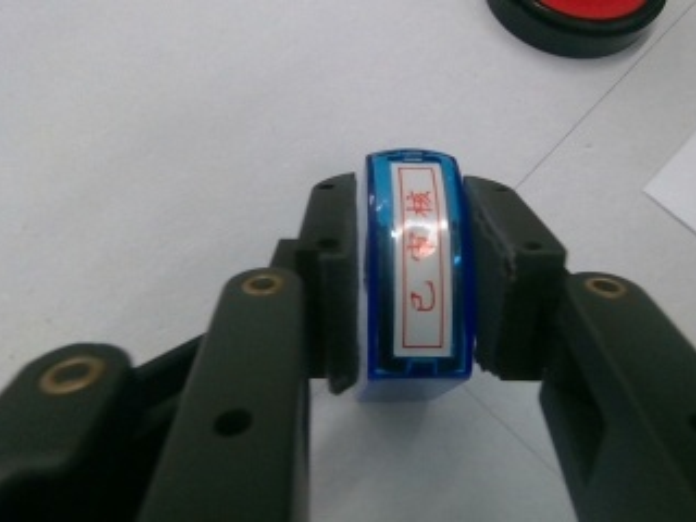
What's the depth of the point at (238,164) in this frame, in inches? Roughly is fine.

approximately 6 in

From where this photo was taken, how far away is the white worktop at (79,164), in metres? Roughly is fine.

approximately 0.16 m

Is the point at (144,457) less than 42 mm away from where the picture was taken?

no

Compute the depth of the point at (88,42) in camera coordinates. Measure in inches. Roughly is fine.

approximately 7 in

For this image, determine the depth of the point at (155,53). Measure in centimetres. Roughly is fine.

approximately 17 cm

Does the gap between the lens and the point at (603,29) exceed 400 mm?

no

